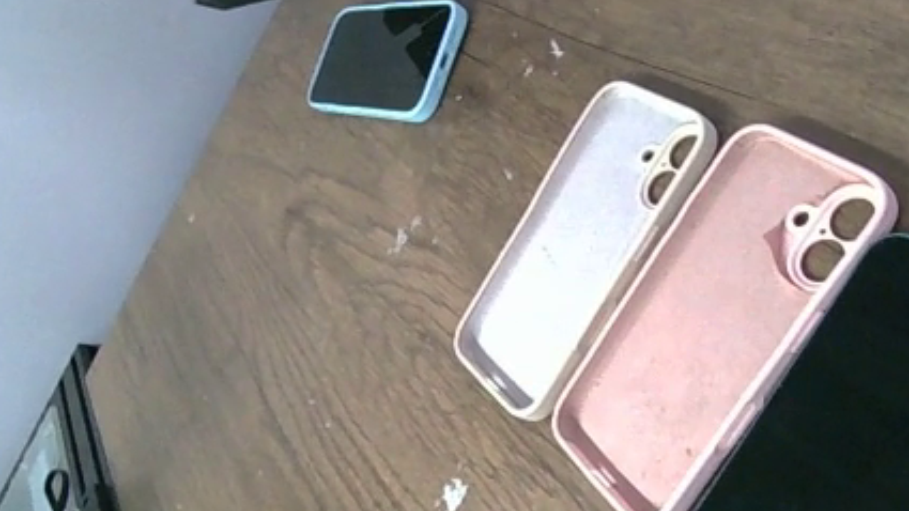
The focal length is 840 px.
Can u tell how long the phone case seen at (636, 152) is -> close to 15.3cm
